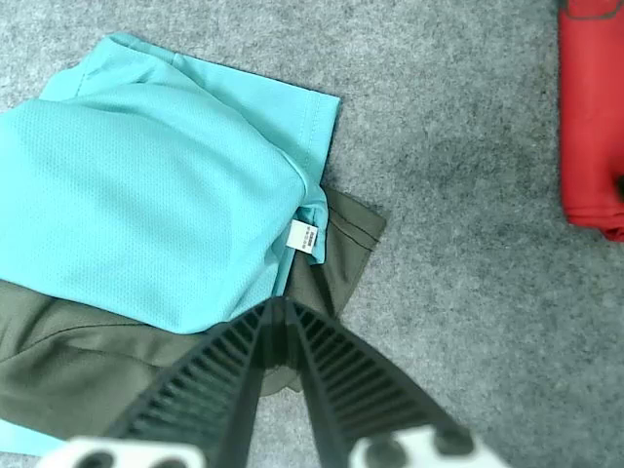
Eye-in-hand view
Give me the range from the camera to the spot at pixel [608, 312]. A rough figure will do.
22 centimetres from the camera.
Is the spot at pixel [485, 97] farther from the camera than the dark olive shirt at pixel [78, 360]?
Yes
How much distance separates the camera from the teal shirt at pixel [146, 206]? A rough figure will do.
Estimated at 18 centimetres.
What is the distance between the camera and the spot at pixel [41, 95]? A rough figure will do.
The spot at pixel [41, 95] sits about 24 centimetres away.
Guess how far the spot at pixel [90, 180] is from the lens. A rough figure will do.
18 centimetres from the camera.
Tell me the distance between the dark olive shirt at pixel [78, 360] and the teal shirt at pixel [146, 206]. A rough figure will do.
I'd say 7 centimetres.
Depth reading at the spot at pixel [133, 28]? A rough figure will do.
Its depth is about 24 centimetres.
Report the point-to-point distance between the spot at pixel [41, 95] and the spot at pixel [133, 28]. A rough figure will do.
They're about 6 centimetres apart.
